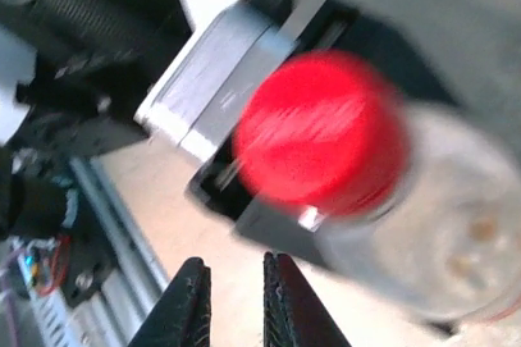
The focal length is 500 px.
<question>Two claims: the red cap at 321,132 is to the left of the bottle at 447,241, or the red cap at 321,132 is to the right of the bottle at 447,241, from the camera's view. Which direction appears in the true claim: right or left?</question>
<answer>left</answer>
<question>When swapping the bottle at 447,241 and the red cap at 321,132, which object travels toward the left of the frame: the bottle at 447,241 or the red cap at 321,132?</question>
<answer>the bottle</answer>
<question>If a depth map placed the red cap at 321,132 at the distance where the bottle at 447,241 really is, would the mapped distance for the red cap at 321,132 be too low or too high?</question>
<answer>too high</answer>
